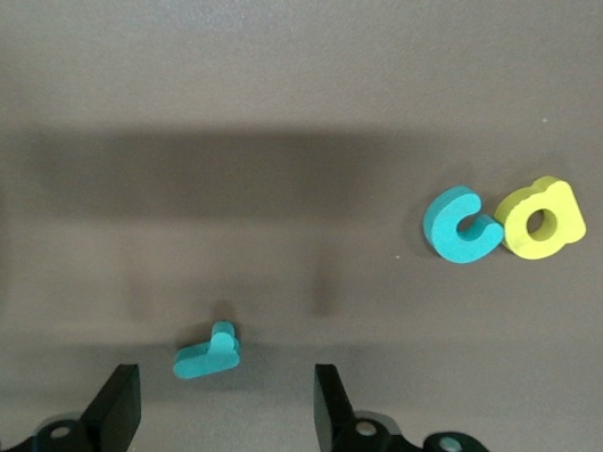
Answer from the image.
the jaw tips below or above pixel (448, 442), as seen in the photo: Above.
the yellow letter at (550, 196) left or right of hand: Right.
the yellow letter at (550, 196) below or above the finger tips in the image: Above.
